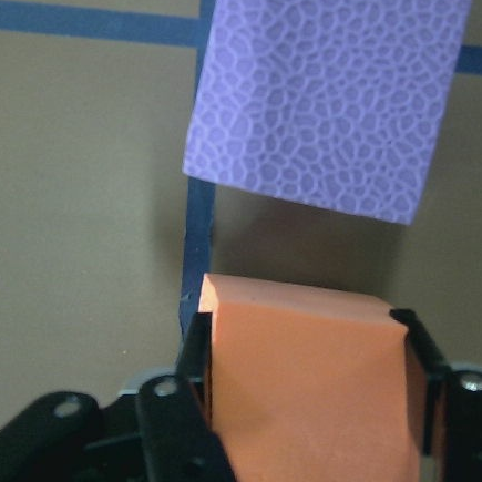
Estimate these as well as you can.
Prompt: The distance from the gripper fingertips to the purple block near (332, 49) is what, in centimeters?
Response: 8.6 centimeters

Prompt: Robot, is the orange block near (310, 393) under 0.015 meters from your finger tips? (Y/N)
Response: N

